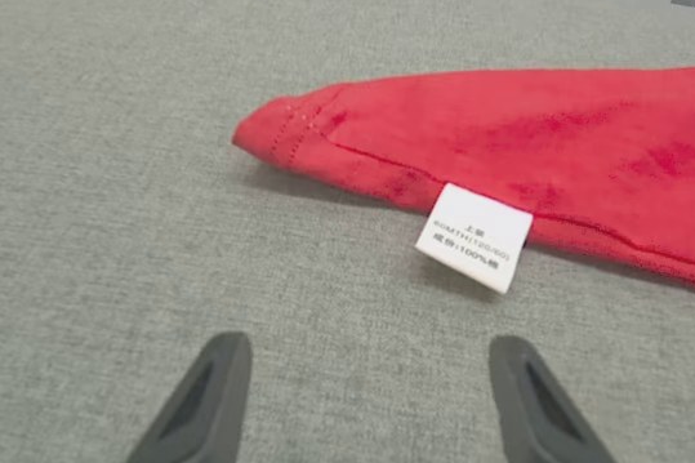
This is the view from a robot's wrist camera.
To slide the white care label located at <475, 230> toward the centre of the photo, which side of it should you push on, right or left? -> right
If the image were cropped to keep only x < width / 2, would the white care label located at <475, 230> be cut out? -> yes
